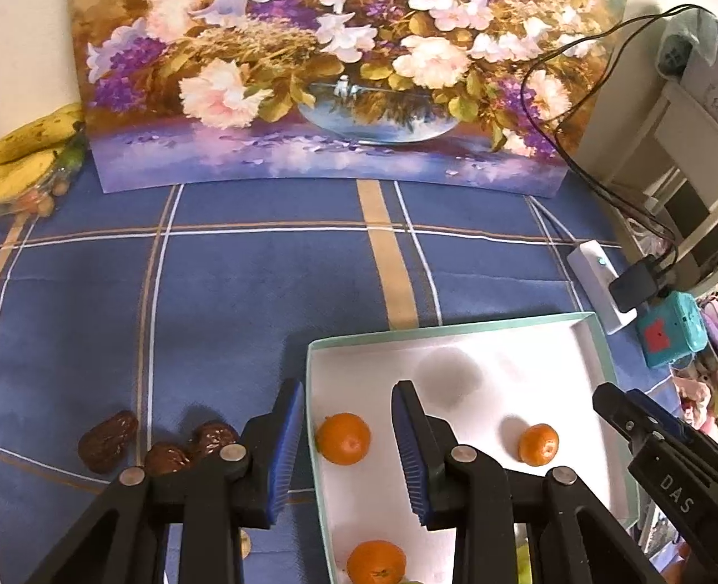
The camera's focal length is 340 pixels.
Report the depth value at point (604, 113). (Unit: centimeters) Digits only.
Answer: 39.9
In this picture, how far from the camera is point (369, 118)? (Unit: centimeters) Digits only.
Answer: 31.0
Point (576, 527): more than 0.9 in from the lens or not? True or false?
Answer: True.
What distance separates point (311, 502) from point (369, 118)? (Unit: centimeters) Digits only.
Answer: 34.0
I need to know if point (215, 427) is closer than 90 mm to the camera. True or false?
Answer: False.
